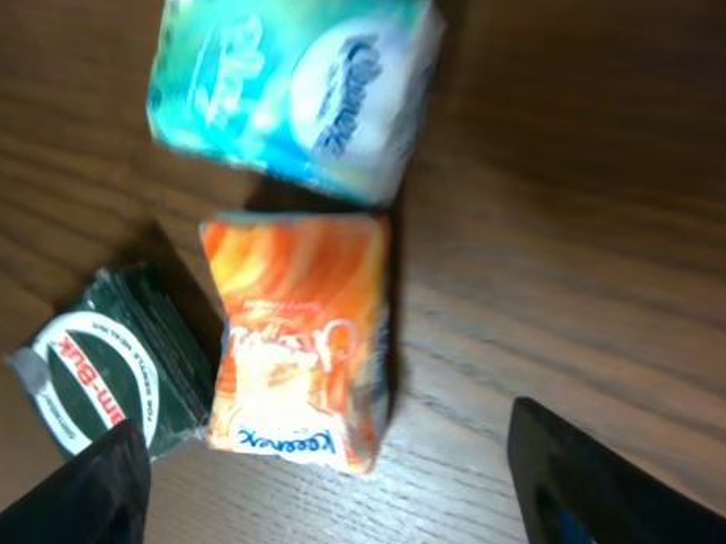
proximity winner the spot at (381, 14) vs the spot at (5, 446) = The spot at (381, 14)
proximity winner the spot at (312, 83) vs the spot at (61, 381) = The spot at (312, 83)
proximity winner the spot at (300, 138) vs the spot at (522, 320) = The spot at (300, 138)
